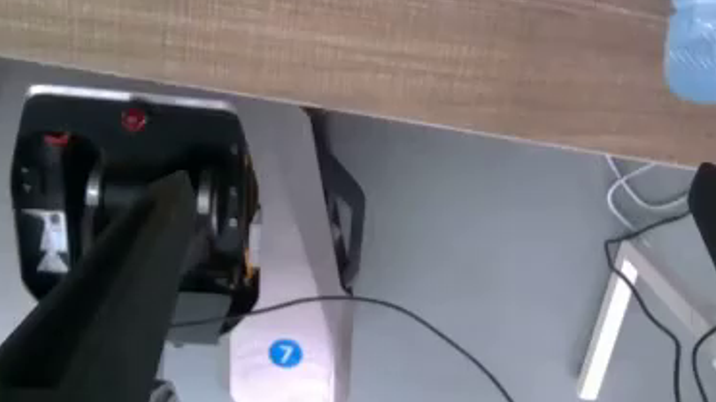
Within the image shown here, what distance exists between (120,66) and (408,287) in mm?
890

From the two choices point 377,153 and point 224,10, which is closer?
point 224,10

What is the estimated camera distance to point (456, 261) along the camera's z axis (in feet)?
3.659

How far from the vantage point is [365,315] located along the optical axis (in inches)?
45.37

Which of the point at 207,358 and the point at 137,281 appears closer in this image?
the point at 137,281

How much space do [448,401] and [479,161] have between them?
47.6cm

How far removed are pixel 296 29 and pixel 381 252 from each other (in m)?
0.848

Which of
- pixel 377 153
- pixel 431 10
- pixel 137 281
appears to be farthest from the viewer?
pixel 377 153

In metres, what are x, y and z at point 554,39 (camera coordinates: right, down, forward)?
(0.089, -0.072, 0.281)

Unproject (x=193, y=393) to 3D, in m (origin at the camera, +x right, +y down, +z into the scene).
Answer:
(-0.312, 0.368, 1.214)

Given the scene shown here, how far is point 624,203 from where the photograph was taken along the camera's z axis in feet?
3.531

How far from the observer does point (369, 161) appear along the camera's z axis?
3.488 ft

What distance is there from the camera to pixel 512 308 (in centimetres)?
114.4

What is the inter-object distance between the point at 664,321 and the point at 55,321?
4.093 feet

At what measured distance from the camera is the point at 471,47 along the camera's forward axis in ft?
0.929

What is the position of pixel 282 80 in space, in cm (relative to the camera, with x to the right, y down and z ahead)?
(-3.3, -5.4, 28.9)

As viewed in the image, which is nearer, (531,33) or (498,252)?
(531,33)

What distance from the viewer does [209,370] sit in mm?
1199

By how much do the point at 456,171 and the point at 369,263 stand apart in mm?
223

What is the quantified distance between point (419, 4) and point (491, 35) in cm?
3.5

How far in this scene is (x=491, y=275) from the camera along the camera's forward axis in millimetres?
1123

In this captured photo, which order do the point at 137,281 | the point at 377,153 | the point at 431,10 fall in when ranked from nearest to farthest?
the point at 137,281 < the point at 431,10 < the point at 377,153

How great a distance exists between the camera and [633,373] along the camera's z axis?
1.183 m
